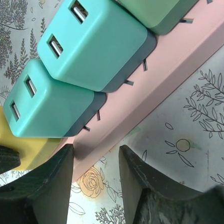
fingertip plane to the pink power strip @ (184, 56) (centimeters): 1.2
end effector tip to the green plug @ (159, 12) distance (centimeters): 9.1
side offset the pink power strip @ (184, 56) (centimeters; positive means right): 4.4
